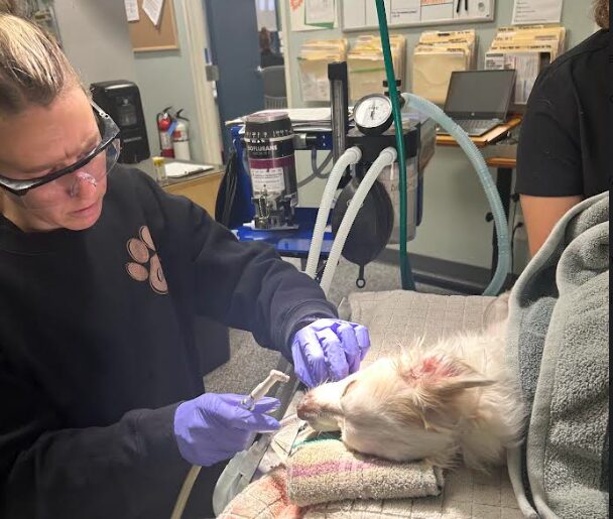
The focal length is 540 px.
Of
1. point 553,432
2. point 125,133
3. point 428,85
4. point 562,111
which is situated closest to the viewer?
point 553,432

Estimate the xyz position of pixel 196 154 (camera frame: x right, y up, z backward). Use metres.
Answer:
(-0.96, 0.91, -4.72)

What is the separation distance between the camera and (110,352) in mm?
1021

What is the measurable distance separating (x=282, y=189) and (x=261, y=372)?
3.94 feet

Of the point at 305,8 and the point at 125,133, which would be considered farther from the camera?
the point at 305,8

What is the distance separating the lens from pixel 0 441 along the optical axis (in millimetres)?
856

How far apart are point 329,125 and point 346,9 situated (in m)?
1.84

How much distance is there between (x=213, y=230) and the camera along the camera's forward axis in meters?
1.25

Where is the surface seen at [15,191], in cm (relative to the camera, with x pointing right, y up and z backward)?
(-44, 10, -82)

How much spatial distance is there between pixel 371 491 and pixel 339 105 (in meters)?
1.09

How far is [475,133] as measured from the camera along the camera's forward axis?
96.3 inches

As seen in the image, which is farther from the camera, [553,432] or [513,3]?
[513,3]

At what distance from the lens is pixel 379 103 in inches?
63.4

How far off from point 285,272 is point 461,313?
0.67 metres

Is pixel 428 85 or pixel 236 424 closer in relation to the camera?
pixel 236 424

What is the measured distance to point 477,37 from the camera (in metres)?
2.85

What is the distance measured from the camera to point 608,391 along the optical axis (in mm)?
760

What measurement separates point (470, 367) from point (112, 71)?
6.95ft

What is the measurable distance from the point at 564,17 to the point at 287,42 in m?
1.67

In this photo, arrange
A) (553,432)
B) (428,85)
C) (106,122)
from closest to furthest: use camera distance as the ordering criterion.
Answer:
(553,432) → (106,122) → (428,85)

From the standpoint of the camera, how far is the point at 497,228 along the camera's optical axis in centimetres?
187

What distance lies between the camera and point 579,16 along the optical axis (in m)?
2.56

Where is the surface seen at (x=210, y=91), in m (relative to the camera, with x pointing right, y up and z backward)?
(-0.80, 1.39, -4.51)
